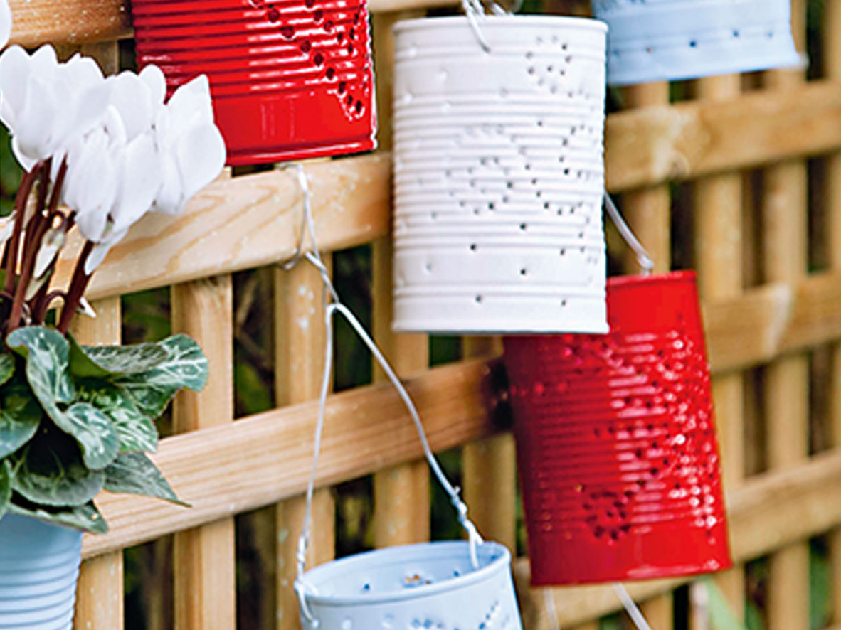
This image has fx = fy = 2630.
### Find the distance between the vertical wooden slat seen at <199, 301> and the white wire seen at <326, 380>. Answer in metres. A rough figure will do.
They're about 0.06m apart.

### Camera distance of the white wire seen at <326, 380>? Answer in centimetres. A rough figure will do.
Somewhere near 93cm.

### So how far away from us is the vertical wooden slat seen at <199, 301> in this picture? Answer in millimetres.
Looks like 902mm.

